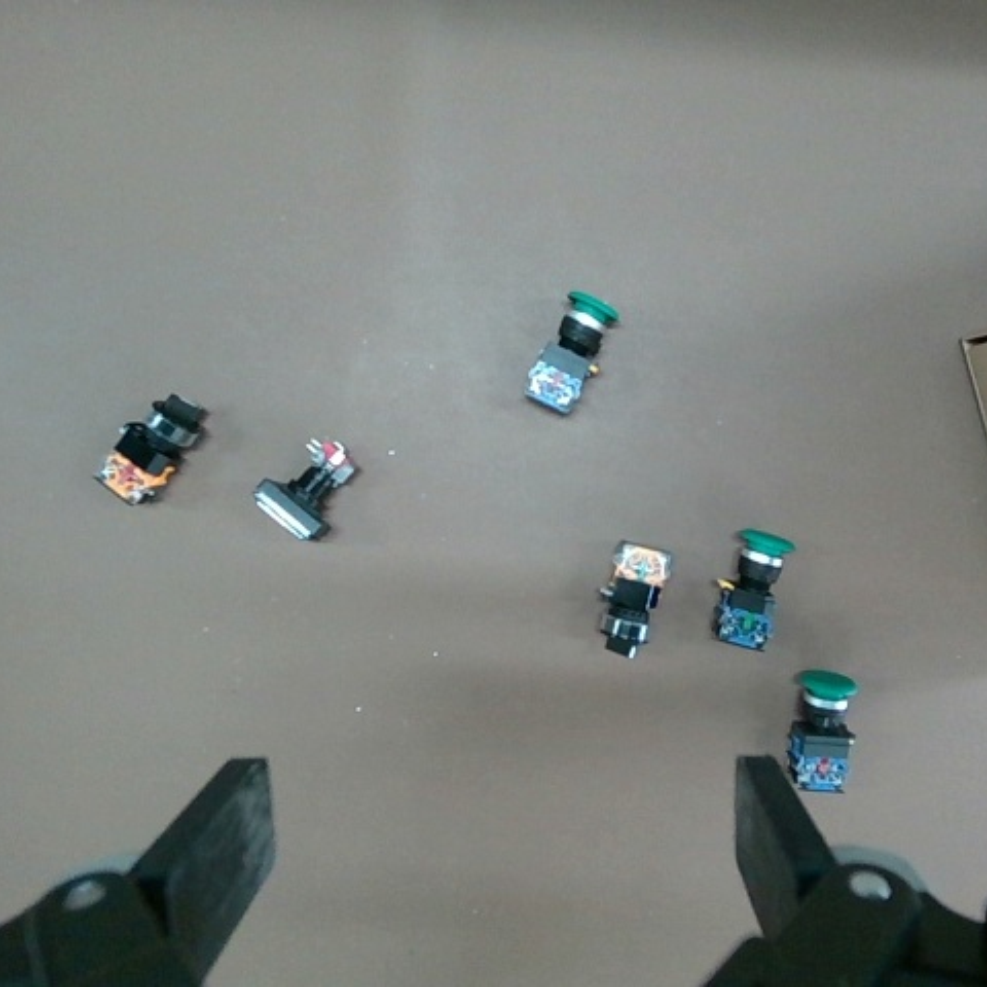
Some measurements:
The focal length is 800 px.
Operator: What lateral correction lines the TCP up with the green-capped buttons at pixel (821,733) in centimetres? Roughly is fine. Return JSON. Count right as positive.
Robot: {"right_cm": 20}
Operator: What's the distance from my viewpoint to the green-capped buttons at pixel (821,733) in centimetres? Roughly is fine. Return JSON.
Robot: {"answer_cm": 54}
